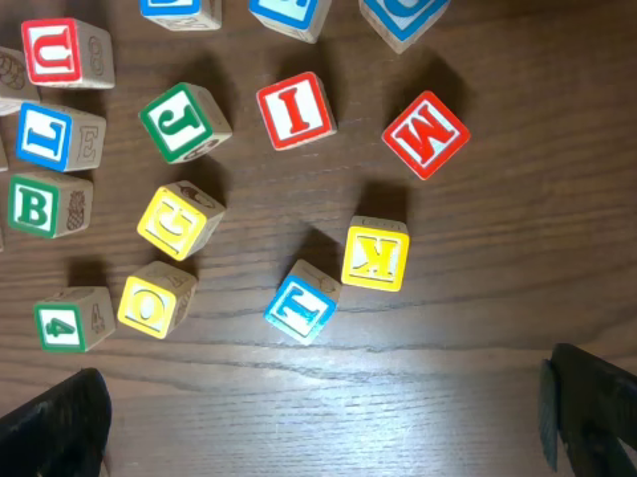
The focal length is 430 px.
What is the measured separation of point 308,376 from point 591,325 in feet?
0.538

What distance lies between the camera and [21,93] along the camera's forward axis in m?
0.236

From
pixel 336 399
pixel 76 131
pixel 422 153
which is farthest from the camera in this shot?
pixel 336 399

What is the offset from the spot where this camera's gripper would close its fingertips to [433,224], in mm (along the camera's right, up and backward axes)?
(64, 42, -141)

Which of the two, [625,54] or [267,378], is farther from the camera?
[267,378]

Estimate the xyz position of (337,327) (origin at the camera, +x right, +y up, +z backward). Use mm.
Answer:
(11, -53, -258)

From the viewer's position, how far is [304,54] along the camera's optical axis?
0.225 meters

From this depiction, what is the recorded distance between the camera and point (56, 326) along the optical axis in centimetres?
24.9

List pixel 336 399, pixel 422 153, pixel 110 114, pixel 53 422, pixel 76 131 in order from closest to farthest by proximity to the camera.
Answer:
pixel 53 422, pixel 422 153, pixel 76 131, pixel 110 114, pixel 336 399

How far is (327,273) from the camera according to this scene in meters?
0.251

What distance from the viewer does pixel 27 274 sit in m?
0.278

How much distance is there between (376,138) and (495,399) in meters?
0.168

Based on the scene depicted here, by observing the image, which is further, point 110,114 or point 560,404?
point 110,114

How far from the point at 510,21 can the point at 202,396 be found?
0.280 meters

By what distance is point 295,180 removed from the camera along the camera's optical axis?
0.791ft

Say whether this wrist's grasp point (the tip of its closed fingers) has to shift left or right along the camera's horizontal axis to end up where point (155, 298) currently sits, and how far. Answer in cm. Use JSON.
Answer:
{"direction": "left", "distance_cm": 8.8}

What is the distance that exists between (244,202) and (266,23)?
9.4 cm

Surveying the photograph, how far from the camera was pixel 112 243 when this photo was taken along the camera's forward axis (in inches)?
10.43

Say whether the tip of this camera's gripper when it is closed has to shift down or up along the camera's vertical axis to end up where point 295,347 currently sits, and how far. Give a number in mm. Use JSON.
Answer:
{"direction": "down", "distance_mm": 33}

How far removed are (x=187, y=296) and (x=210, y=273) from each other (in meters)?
0.019

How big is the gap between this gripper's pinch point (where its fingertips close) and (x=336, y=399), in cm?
18.6

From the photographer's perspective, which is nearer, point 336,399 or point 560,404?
point 560,404

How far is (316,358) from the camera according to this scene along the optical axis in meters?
0.264

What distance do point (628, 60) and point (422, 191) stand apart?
0.114 metres

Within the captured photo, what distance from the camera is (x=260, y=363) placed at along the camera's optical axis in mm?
270

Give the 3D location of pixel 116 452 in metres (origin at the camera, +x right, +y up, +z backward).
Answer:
(-0.143, -0.152, -0.302)

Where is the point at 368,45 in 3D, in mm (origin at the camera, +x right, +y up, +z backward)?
(26, 99, -220)
